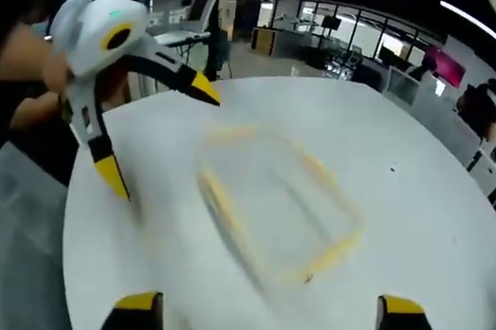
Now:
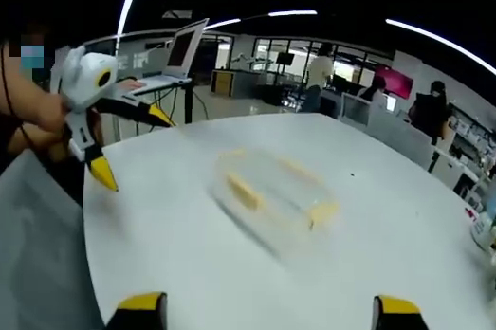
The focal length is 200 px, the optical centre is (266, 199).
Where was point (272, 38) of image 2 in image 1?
[318, 1]
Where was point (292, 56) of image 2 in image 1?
[339, 21]
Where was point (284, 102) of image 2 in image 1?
[328, 67]
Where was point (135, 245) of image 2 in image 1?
[102, 246]
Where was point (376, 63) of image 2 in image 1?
[427, 43]
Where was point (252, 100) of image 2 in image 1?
[294, 61]
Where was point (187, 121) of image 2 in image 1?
[209, 79]
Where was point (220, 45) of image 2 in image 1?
[263, 4]
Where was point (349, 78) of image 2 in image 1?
[397, 53]
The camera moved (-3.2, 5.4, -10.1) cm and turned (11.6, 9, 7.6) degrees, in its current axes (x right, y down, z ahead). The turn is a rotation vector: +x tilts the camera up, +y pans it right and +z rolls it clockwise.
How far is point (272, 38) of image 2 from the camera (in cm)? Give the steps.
Same point in image 1: (318, 1)
Lens distortion: too large to triangulate
Depth ≈ 445.9 cm
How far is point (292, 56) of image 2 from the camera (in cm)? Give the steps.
Same point in image 1: (339, 21)
Lens distortion: too large to triangulate
Depth ≈ 335.2 cm
